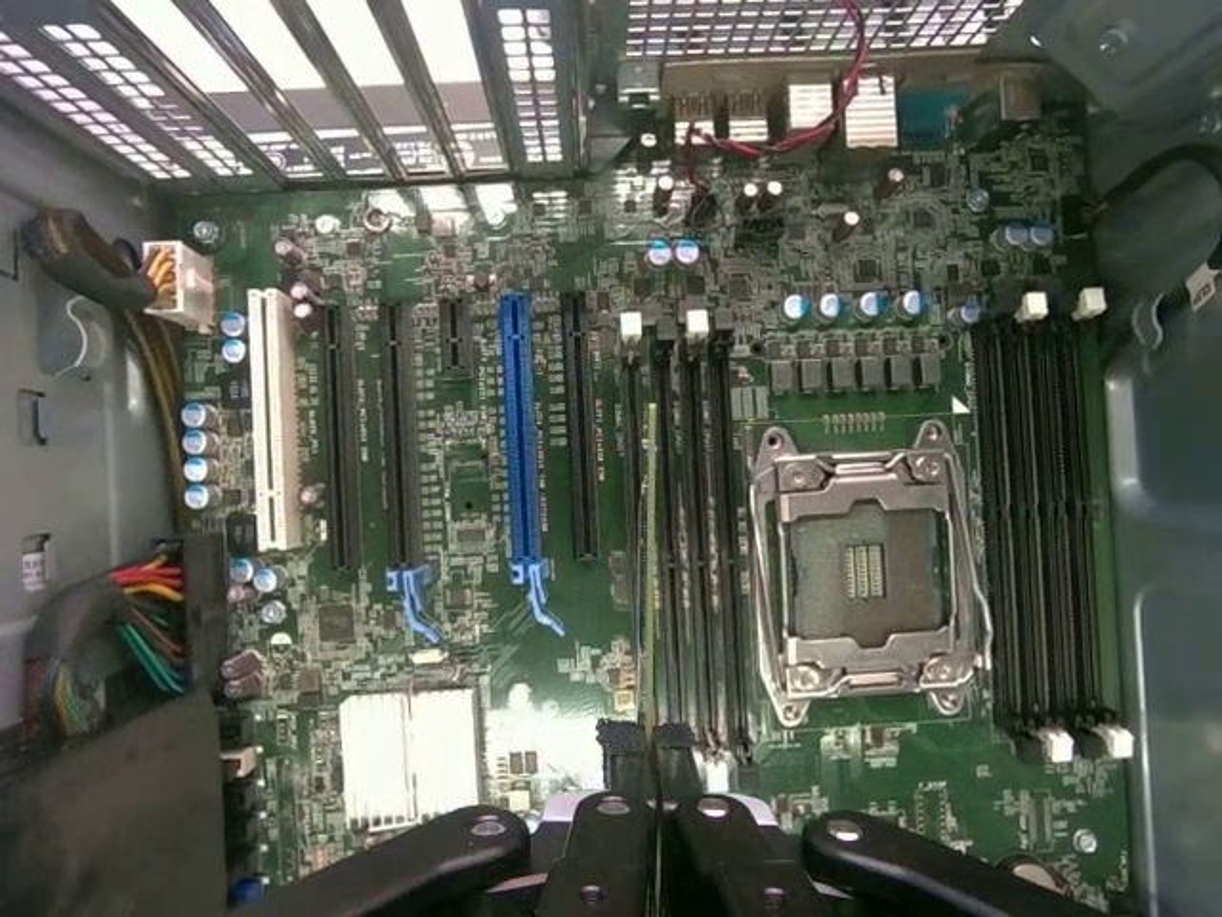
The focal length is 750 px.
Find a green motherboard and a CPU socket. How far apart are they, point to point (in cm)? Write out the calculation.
Green motherboard: at (673, 352), depth ≈ 25.7 cm
CPU socket: at (867, 593), depth ≈ 25.8 cm
Difference across the image ≈ 10.6 cm
Depth difference = 25.8 - 25.7 = 0.1 cm
Straight-line distance = √(difference across the image² + depth difference²) = √(10.6² + 0.1²) = 10.6 cm
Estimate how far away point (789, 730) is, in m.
0.26
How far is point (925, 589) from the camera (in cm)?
25.9
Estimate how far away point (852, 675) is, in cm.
25.7
